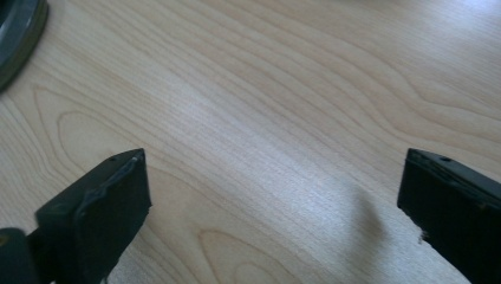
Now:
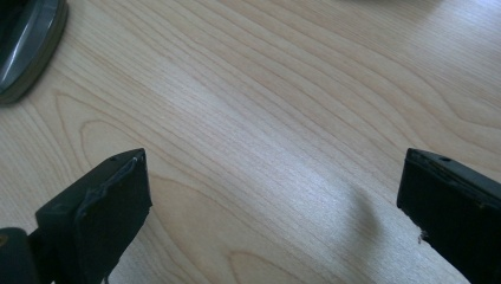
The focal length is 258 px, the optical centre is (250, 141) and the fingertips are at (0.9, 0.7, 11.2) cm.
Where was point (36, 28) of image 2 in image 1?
[13, 27]
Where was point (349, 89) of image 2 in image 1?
[341, 90]
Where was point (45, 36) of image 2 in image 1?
[23, 35]
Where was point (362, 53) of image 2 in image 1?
[351, 53]
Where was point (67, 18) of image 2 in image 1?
[48, 17]
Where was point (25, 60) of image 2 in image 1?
[2, 57]
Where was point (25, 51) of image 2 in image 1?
[2, 49]
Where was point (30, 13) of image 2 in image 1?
[7, 13]
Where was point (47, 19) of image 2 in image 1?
[25, 19]
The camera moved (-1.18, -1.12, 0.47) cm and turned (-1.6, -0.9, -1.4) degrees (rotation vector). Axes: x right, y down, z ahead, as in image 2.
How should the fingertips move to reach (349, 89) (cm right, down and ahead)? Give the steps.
In image 1: (341, 90)
Lens distortion: small
Corrected for the turn = (341, 90) rotated by (1.6, 0.9, 1.4) degrees = (347, 84)
Shift in y = 84 − 89 = -5 px, too small to triangulate
Depth by eye ≈ 13.6 cm
Right of the camera = (x − centre x) × depth / focal length = (349 − 250) × 13.6 / 258 = 5.2 cm
Down from the camera = (y − centre y) × depth / focal length = (89 − 141) × 13.6 / 258 = -2.7 cm
Offset = (right, down, depth) − fingertips = (5.2, -2.7, 13.6) − (0.9, 0.7, 11.2) = (4.3, -3.4, 2.4) cm
Between the fingers? no
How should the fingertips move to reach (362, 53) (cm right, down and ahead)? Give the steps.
In image 1: (351, 53)
Lens distortion: small
Corrected for the turn = (351, 53) rotated by (1.6, 0.9, 1.4) degrees = (359, 47)
Shift in y = 47 − 53 = -6 px, too small to triangulate
Depth by eye ≈ 14.6 cm
Right of the camera = (x − centre x) × depth / focal length = (362 − 250) × 14.6 / 258 = 6.3 cm
Down from the camera = (y − centre y) × depth / focal length = (53 − 141) × 14.6 / 258 = -5.0 cm
Offset = (right, down, depth) − fingertips = (6.3, -5.0, 14.6) − (0.9, 0.7, 11.2) = (5.4, -5.7, 3.4) cm
Between the fingers? no
